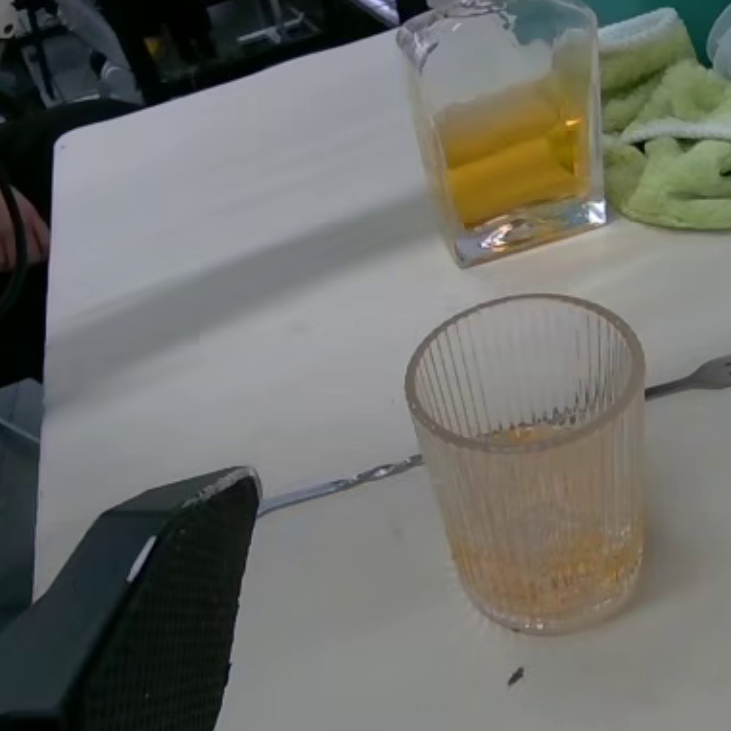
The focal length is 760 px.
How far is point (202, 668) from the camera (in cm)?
7.9
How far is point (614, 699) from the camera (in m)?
0.237
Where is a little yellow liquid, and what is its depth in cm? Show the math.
Pixel: (515, 148)
Edges: (443, 172), (585, 132)
Size in the image = sqrt((585 - 443)^2 + (172 - 132)^2) = 148 px
Real size: about 7.7 cm
Depth = focal length * real size / size in the image = 760 * 7.7 / 148 = 39.5 cm
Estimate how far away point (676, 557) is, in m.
0.270
